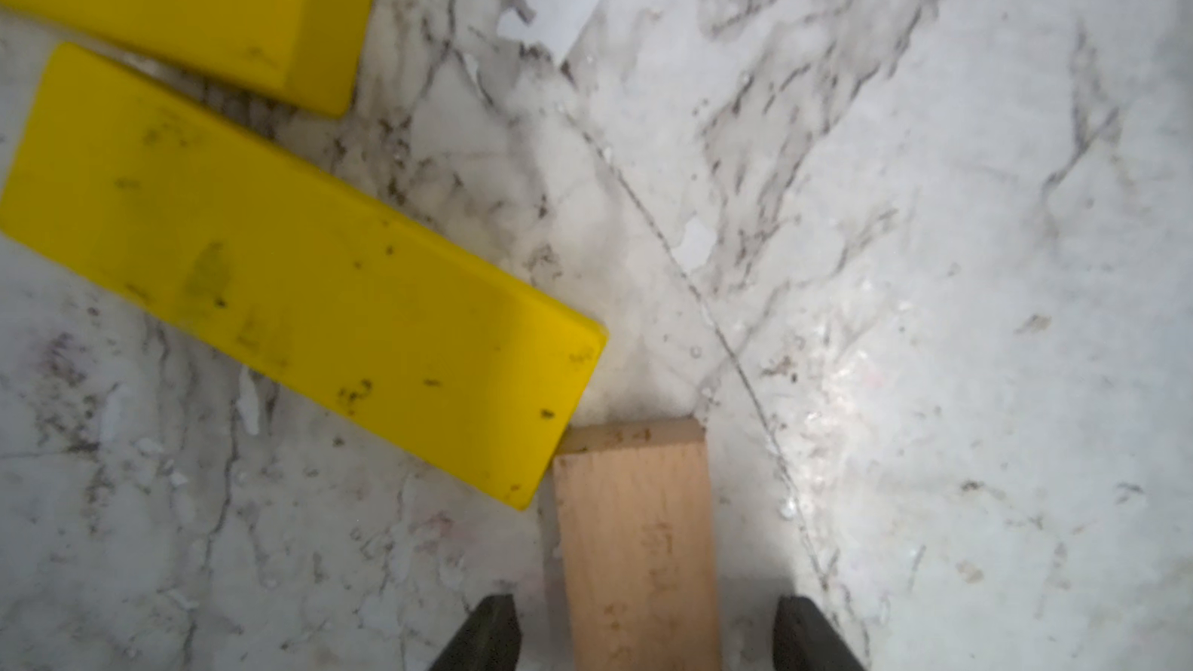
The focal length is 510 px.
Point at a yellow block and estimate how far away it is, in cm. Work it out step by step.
Location: (148, 194)
Endpoints: (245, 363), (342, 183)
Apparent size = √((342 - 245)² + (363 - 183)²) = 204 px
True size ≈ 3.1 cm
Depth = focal length × true size / apparent size = 510 × 3.1 / 204 = 7.8 cm
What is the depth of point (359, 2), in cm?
8.2
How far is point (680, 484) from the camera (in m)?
0.08
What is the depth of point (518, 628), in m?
0.10
